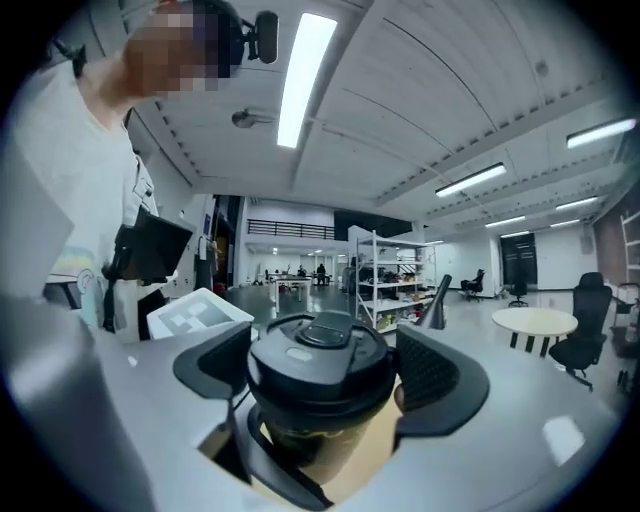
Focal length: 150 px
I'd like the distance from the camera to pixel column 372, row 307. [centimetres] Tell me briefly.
The depth is 254 cm.
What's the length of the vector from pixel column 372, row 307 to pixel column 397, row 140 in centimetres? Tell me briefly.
About 256 cm.
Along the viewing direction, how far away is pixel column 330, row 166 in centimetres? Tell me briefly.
The depth is 212 cm.
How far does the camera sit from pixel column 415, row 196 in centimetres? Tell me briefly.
Roughly 278 cm from the viewpoint.
